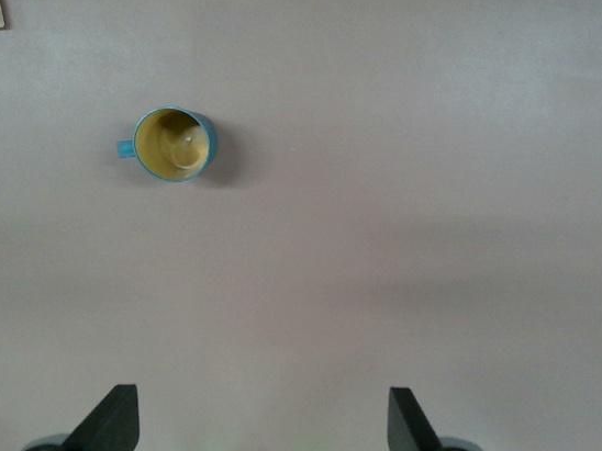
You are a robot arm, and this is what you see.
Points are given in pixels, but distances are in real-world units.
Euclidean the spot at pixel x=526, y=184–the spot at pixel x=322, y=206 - 11.4 inches
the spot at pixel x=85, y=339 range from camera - 24.3 inches
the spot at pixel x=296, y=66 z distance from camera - 21.4 inches
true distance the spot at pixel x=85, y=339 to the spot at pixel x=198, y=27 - 18.3 inches
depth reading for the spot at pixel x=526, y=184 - 23.6 inches
